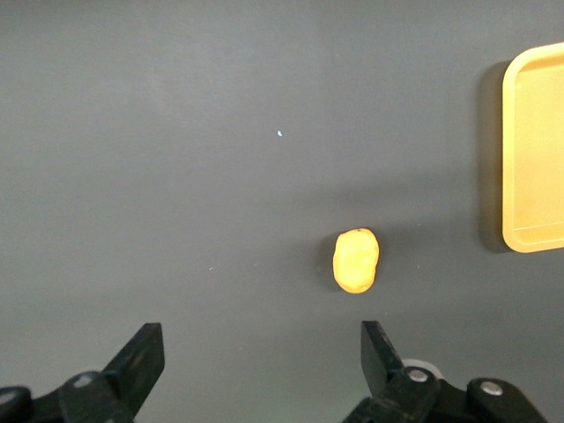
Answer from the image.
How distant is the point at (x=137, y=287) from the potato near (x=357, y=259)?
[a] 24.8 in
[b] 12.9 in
[b]
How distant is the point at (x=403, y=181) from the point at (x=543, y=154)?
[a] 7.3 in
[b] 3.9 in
[a]
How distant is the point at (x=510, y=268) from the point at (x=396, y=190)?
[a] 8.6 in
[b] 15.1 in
[a]
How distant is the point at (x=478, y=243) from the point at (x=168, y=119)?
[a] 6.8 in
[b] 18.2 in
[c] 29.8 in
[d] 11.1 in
[b]
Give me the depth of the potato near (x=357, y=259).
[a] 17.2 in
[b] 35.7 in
[a]
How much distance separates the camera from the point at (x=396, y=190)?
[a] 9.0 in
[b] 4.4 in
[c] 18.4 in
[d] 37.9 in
[c]
